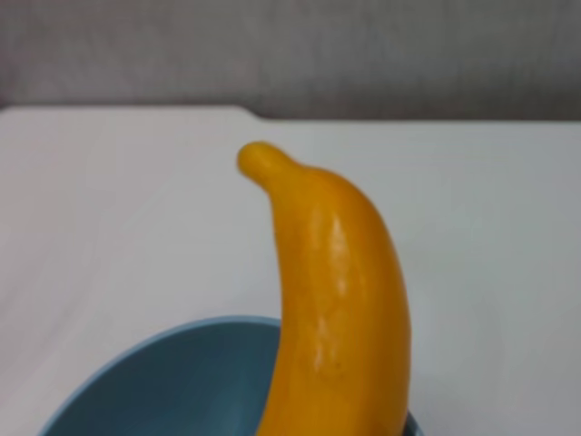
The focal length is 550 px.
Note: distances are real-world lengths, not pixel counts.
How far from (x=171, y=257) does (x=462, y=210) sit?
233 mm

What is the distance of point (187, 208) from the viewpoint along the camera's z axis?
487 mm

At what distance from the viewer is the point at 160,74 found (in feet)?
1.82

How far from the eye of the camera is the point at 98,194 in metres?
0.53

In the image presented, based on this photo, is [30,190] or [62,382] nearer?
[62,382]

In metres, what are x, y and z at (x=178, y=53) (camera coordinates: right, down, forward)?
(-0.112, -0.158, 0.525)

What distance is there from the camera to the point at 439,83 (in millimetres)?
457

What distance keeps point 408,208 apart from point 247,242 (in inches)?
5.09

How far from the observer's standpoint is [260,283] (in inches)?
16.11

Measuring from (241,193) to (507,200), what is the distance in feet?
0.71

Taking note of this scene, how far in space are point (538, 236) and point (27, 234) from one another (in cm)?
43.2

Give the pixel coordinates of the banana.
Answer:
(336,301)

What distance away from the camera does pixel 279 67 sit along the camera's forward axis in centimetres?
49.8

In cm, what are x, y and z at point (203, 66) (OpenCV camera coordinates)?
(-8.9, -14.6, 52.7)

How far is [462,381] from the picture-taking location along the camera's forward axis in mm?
325

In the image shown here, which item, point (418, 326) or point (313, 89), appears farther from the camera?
point (313, 89)

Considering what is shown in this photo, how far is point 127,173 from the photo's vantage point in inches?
21.36

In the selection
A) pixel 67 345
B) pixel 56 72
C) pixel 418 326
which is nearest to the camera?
pixel 418 326
